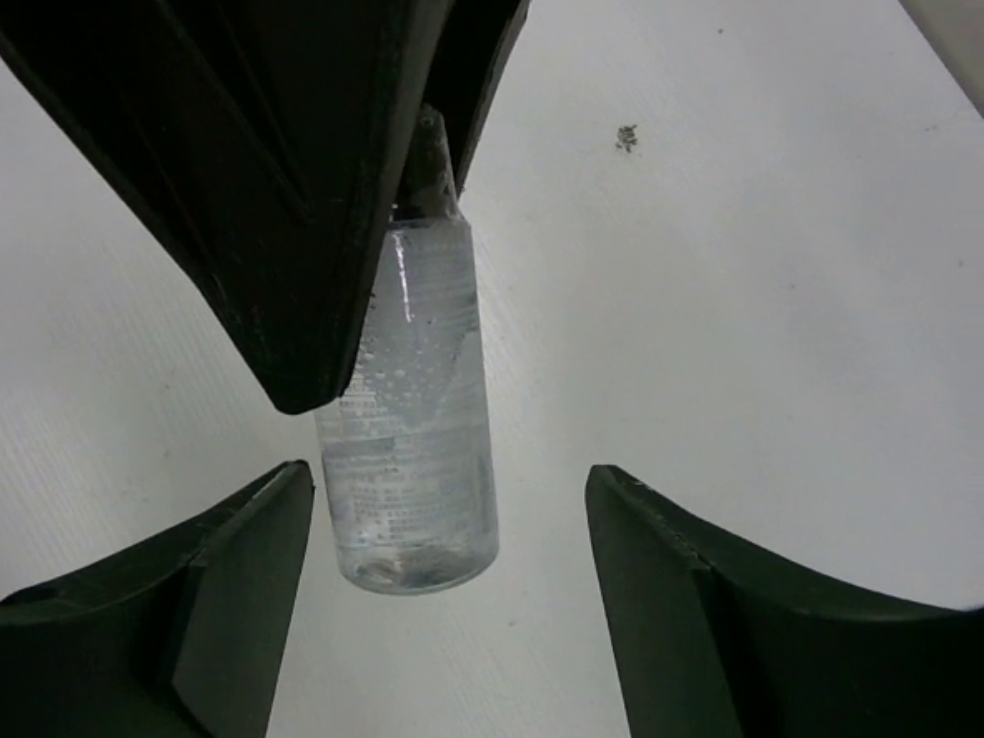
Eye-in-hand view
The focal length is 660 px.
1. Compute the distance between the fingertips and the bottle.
Approximately 3.1 centimeters
